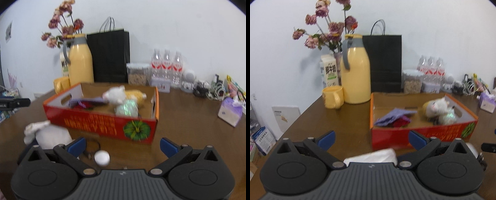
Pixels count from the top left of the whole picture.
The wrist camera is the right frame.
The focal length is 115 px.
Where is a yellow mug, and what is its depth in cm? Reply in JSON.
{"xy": [333, 97], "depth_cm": 45.0}
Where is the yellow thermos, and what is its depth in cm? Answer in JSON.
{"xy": [356, 72], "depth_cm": 46.7}
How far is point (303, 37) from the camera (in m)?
0.616
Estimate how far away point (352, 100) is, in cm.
51.1
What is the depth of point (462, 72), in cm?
65.4
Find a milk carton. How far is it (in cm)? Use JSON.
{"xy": [329, 72], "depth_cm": 54.6}
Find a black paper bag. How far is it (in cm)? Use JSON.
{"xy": [385, 63], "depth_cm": 58.0}
